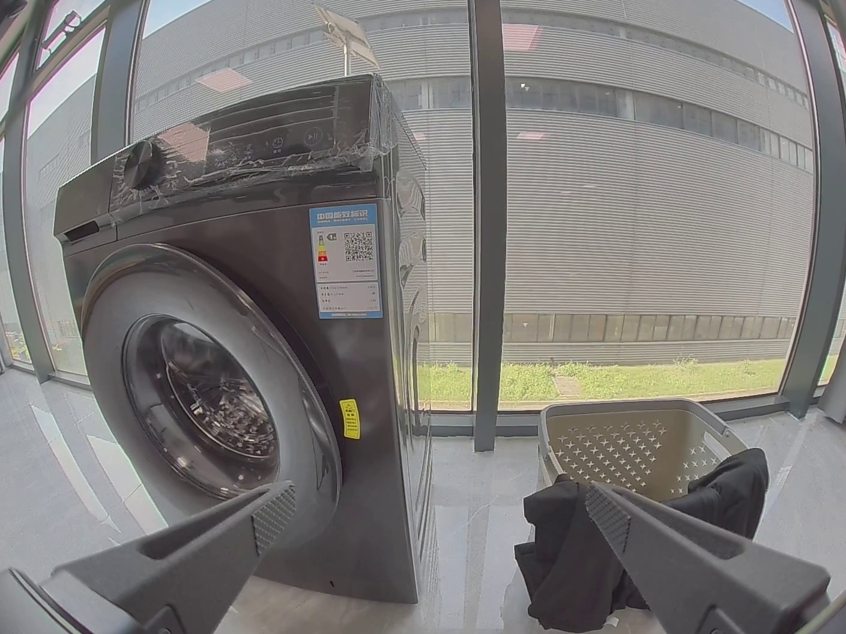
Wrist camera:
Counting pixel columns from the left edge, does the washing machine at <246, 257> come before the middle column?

yes

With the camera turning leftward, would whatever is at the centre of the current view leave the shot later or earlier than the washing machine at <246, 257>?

earlier

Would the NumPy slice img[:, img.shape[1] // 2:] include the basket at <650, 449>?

yes

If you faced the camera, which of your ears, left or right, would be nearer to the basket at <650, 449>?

left

